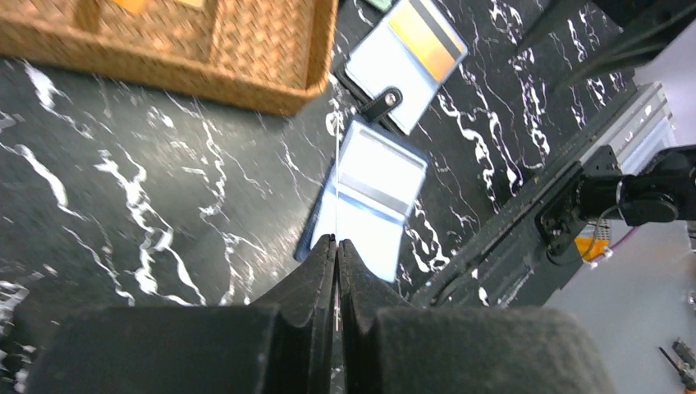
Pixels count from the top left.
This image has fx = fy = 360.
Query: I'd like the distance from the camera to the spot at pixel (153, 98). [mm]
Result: 286 mm
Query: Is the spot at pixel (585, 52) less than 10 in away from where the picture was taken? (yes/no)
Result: No
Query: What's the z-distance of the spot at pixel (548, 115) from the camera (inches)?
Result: 19.4 in
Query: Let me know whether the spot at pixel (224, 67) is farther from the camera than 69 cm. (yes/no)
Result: No
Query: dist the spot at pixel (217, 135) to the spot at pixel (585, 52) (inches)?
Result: 21.8 in
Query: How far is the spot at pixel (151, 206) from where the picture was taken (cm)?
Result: 28.6 cm
